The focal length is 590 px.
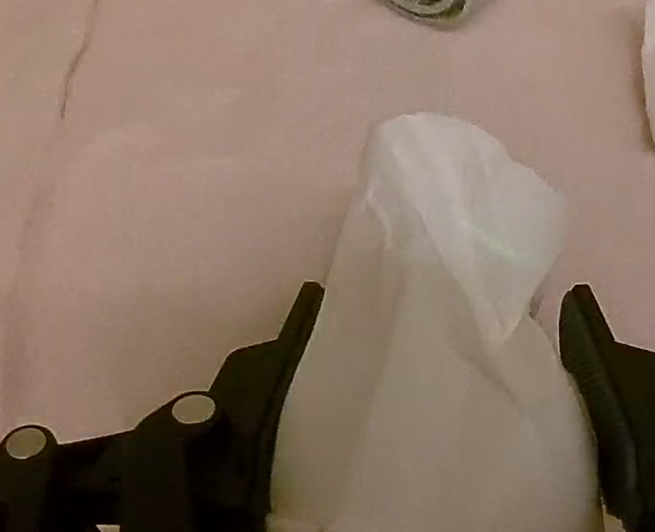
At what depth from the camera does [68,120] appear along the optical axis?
18.5cm

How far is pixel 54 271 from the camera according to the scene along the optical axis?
15.6cm

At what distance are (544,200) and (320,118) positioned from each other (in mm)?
91

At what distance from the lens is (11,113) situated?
18.8 cm

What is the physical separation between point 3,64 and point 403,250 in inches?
7.63

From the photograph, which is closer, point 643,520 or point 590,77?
point 643,520

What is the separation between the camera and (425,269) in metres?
0.09

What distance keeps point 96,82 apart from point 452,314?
0.532 feet

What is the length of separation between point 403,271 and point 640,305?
3.57 inches

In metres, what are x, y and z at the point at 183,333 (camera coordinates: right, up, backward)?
(-0.037, -0.018, -0.148)

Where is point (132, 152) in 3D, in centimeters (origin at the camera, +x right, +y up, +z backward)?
(-6.3, 3.3, -17.8)

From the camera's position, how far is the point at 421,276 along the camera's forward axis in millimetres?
94

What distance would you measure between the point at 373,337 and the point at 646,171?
5.17 inches

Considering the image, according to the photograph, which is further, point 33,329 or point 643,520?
point 33,329

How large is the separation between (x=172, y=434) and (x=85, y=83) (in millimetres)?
157

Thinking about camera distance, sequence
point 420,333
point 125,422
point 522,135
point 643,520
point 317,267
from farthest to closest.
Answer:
1. point 522,135
2. point 317,267
3. point 125,422
4. point 420,333
5. point 643,520

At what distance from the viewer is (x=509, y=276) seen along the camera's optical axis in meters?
0.10

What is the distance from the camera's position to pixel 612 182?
0.17 meters

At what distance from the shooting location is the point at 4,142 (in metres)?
0.18

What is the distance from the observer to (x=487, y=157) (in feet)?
0.36

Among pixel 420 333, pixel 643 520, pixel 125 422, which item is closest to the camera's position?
pixel 643 520

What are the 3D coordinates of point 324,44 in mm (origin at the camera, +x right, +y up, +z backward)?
(-3, 79, -202)

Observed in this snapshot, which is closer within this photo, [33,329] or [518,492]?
[518,492]
